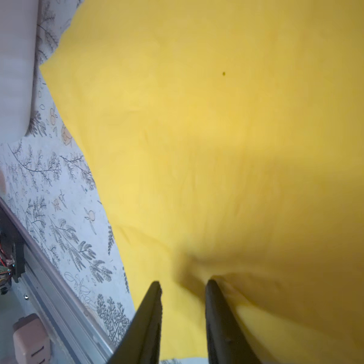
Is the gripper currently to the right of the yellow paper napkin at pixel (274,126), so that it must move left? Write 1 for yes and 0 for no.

0

